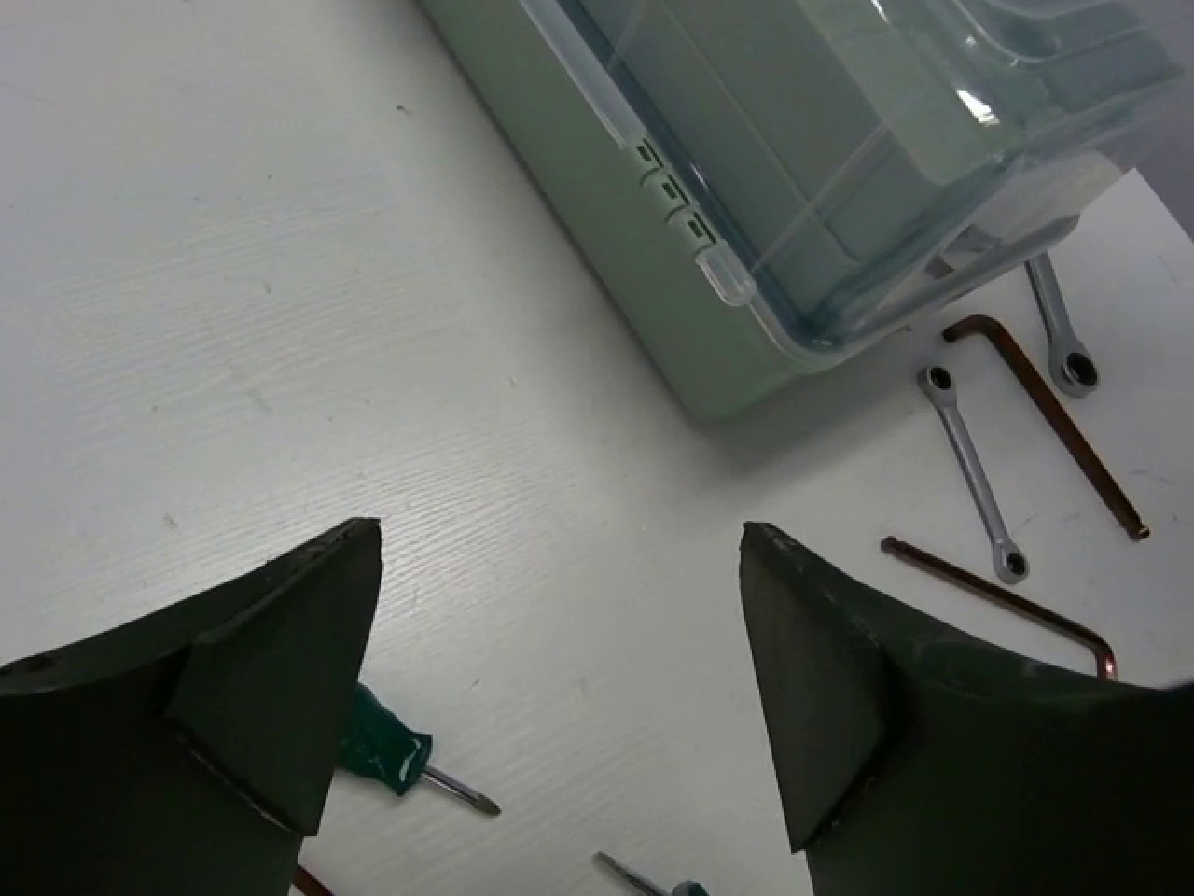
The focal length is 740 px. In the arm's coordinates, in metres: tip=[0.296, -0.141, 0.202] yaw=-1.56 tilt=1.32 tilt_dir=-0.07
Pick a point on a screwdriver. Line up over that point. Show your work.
Screwdriver: at (383, 738)
Where the gripper would land: (438, 667)
Error right in the picture ≈ -0.021 m
Error up in the picture ≈ -0.031 m
Picture right, in the arm's axes = (cos(yaw), sin(yaw)) = (cos(-1.56), sin(-1.56)) = (0.011, -1.000)
Picture up, in the arm's axes = (-sin(yaw), cos(yaw)) = (1.000, 0.011)
Move = error right × picture right + error up × picture up = -0.021 × (0.011, -1.000) + (-0.031) × (1.000, 0.011) = (-0.031, 0.021) m
Target = tip + move = (0.296, -0.141) + (-0.031, 0.021) = (0.265, -0.120) m
Distance to move = √((-0.031)² + 0.021²) = 0.037 m
Lined up to begin with (within 0.02 m)? 0.037 ≥ 0.02, so no
